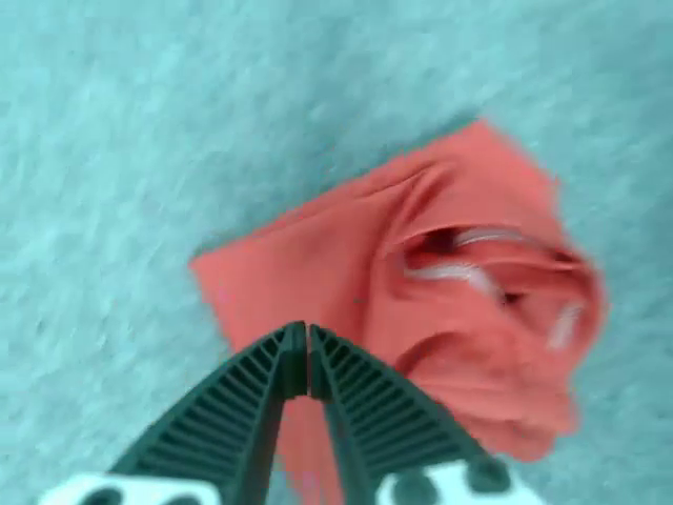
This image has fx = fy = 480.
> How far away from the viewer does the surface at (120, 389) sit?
20.2 centimetres.
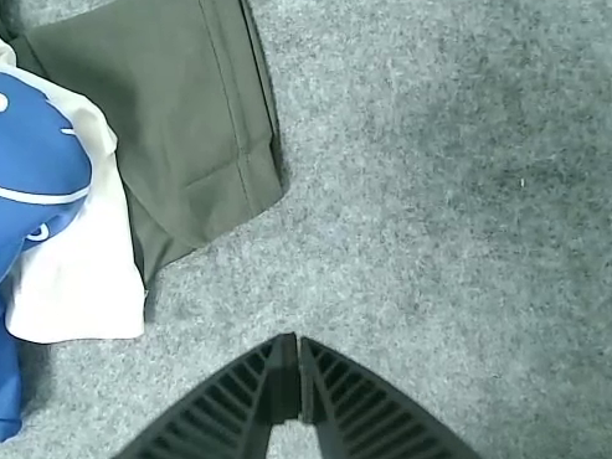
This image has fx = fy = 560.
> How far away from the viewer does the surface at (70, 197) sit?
20.3 centimetres.
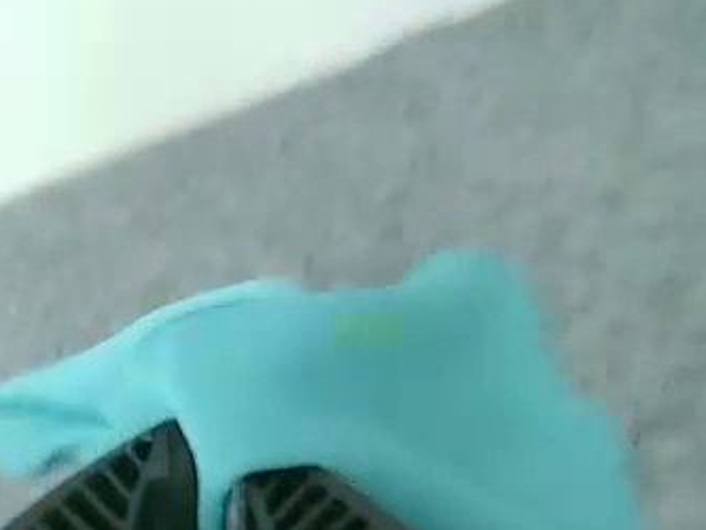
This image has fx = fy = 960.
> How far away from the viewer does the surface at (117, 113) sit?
41.5 centimetres.
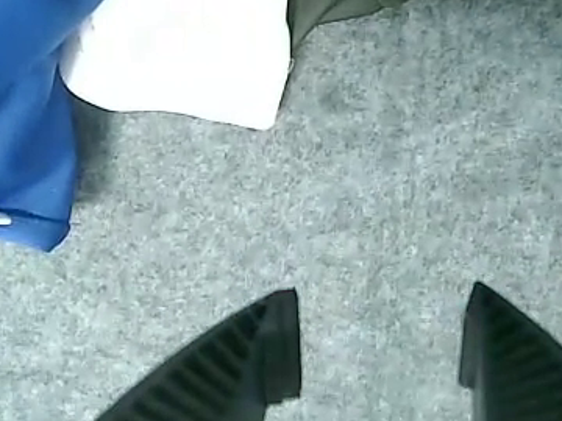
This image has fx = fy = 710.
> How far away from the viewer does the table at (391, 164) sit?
20.3 centimetres.
